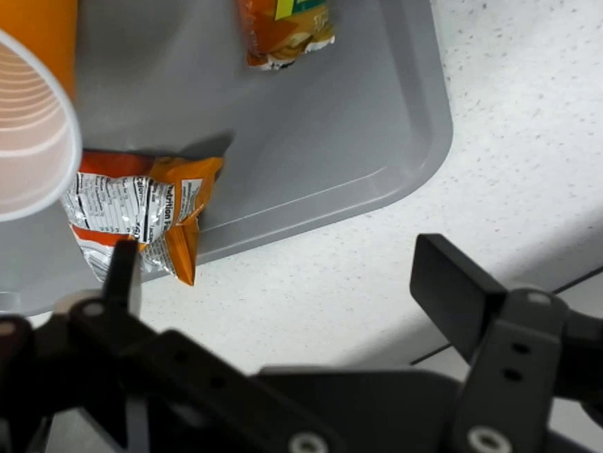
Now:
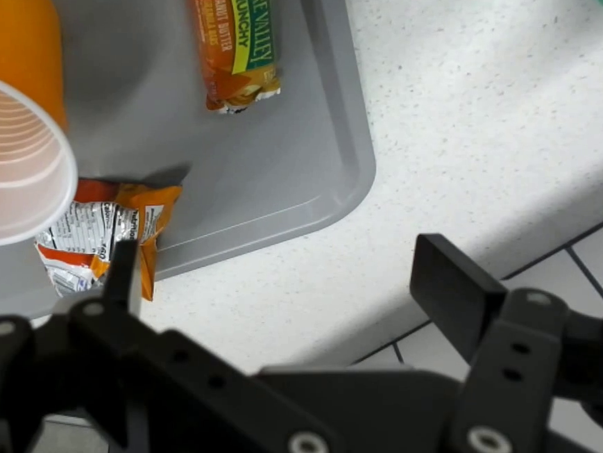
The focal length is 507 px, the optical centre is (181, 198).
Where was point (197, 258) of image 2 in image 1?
[244, 239]
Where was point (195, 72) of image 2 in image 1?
[234, 24]
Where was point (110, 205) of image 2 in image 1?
[143, 179]
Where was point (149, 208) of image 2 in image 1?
[186, 182]
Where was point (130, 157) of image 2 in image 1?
[165, 126]
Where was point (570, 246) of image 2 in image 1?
out of view
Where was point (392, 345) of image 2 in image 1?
hidden
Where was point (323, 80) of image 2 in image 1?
[388, 27]
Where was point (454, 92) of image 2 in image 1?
[554, 34]
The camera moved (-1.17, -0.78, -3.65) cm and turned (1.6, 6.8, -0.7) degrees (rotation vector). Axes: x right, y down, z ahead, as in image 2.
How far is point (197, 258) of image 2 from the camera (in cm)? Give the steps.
Match in image 1: (244, 239)
Lens distortion: small
With the camera's turn undone = (244, 239) rotated by (-1.6, -6.8, 0.7) degrees = (183, 253)
Parallax in x = 183 - 197 = -14 px
Pixels from centre = 183 - 181 = 2 px
Depth = (focal length × move right - pixels from centre × move ahead) / parallax = (507 × (-1.17) - 2 × (-3.65)) / (-14) = (-593.19 - (-7.3)) / (-14) = -585.89 / (-14) = 41.8 cm
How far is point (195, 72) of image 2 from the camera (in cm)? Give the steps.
Match in image 1: (234, 24)
Lens distortion: small
With the camera's turn undone = (234, 24) rotated by (-1.6, -6.8, 0.7) degrees = (175, 41)
Parallax in y = 41 - 72 = -31 px
Pixels from centre = 41 - 198 = -157 px
Depth = (focal length × move down - pixels from centre × move ahead) / parallax = (507 × (-0.78) - (-157) × (-3.65)) / (-31) = (-395.46 - 573.05) / (-31) = -968.51 / (-31) = 31.2 cm
